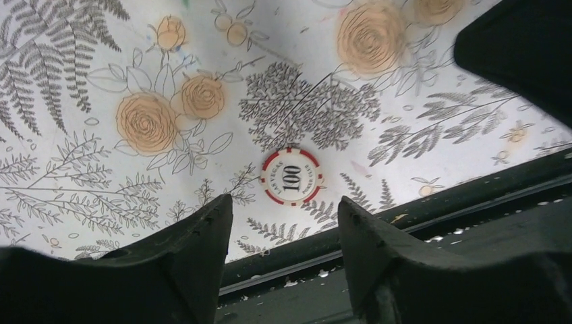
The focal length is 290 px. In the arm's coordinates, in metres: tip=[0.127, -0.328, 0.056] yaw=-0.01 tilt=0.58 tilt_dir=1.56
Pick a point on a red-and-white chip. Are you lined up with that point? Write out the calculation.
Red-and-white chip: pixel (291, 178)
Going straight down, the gripper lands at: (283, 173)
Gap right in the image ≈ 0.004 m
Gap up in the image ≈ -0.004 m
Image right, in the arm's axes = (cos(yaw), sin(yaw)) = (cos(-0.01), sin(-0.01)) = (1.000, -0.010)
Image up, in the arm's axes = (-sin(yaw), cos(yaw)) = (0.010, 1.000)
Move = gap right × image right + gap up × image up = 0.004 × (1.000, -0.010) + (-0.004) × (0.010, 1.000) = (0.004, -0.004) m
New position = tip + move = (0.127, -0.328) + (0.004, -0.004) = (0.131, -0.332) m
Distance to move = √(0.004² + (-0.004)²) = 0.006 m
Lined up (within 0.02 m)? 0.006 < 0.02, so yes
